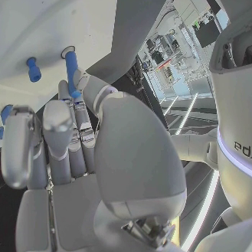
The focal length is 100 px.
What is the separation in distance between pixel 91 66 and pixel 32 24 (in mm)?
175

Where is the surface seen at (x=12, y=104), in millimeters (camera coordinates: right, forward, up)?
(-167, 90, 21)

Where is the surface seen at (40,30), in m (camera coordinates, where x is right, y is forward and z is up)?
(-0.073, 0.054, 0.068)

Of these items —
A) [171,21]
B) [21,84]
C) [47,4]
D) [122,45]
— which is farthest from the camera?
[171,21]

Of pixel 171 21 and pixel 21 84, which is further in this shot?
pixel 171 21

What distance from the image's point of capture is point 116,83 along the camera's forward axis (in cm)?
66.1

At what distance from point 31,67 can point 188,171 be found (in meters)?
3.681

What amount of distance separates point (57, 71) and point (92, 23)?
0.268 ft

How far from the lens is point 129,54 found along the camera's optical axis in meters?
0.335

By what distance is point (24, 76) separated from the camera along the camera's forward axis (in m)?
0.078

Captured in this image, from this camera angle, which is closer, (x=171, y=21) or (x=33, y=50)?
(x=33, y=50)

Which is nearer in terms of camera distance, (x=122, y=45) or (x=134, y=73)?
(x=122, y=45)

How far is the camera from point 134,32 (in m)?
0.208

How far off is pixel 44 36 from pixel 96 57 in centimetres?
13.9

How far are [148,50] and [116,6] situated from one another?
3.140m

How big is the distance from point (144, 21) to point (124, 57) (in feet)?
0.511

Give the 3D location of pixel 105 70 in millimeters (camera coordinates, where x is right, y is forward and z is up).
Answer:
(-65, 313, 145)

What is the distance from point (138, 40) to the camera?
0.271 metres

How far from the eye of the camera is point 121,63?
1.200ft

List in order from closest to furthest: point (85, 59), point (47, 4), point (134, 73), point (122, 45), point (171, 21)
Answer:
point (47, 4) → point (85, 59) → point (122, 45) → point (134, 73) → point (171, 21)

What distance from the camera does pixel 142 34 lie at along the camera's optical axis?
0.252m

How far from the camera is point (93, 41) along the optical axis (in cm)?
13.7

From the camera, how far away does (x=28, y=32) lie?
0.147ft
